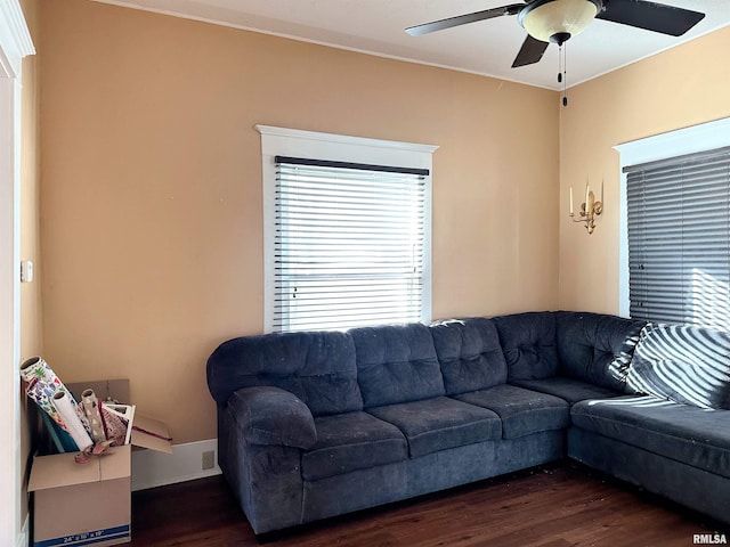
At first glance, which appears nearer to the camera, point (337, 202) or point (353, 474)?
point (353, 474)

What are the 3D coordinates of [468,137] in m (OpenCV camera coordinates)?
(0.84, -1.10, 4.21)

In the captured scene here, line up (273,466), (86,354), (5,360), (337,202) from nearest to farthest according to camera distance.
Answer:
(5,360) → (273,466) → (86,354) → (337,202)

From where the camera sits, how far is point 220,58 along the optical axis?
3.28 meters

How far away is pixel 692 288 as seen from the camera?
3.63m

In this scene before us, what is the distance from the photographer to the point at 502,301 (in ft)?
14.5

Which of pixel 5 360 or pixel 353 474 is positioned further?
pixel 353 474

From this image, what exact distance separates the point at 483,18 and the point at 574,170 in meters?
2.69

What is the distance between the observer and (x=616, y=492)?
10.1 ft

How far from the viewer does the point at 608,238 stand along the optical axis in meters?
4.25

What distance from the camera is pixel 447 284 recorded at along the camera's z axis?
163 inches

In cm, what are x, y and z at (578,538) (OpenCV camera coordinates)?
(107, 132, 259)

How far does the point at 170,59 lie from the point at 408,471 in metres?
2.80

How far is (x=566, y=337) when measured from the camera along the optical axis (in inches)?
163

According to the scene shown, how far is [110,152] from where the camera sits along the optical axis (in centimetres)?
303

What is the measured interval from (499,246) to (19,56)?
3454 mm

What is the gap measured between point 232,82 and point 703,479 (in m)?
3.49

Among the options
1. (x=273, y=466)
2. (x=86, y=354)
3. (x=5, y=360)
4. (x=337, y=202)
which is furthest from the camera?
(x=337, y=202)

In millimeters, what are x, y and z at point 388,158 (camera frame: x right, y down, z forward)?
(172, -842, 3818)

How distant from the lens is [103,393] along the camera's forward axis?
9.80ft

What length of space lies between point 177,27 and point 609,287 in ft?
12.1

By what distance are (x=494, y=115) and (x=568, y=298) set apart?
1.72 metres

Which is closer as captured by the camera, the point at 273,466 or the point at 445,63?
the point at 273,466
